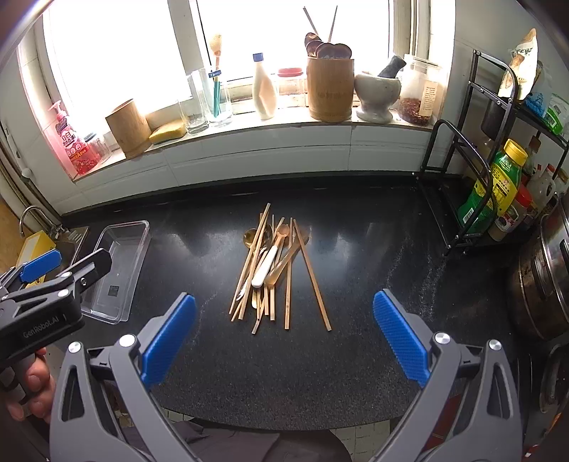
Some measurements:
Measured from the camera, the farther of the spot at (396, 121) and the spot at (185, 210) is the spot at (185, 210).
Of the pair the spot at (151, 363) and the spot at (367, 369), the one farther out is the spot at (367, 369).
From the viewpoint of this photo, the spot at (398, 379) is 269 mm away.
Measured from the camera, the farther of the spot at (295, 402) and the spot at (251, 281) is the spot at (251, 281).
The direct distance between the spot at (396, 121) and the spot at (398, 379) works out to 525 mm.
